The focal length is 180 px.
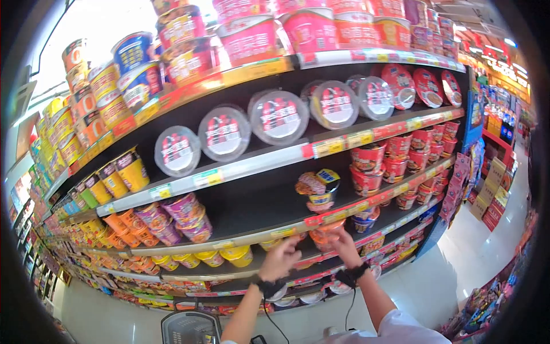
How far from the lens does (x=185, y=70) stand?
12.33 inches

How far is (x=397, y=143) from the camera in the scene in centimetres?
51.1

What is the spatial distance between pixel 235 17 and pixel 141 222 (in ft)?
2.416

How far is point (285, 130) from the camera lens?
45.2cm

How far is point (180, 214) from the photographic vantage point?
49.5 centimetres

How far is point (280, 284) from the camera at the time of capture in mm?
387

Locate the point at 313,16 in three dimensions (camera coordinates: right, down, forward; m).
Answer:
(0.092, -0.353, 0.286)

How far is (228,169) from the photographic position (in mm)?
439

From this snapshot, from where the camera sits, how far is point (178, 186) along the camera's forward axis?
17.04 inches

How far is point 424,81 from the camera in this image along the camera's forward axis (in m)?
0.488

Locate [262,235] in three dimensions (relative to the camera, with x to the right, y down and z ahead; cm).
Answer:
(-3.9, 23.2, 58.1)

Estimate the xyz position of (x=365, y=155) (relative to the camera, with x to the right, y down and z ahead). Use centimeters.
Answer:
(28.7, -4.0, 49.7)

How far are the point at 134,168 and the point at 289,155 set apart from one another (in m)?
0.477

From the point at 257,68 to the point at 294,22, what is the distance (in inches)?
5.78

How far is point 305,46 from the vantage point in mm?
328
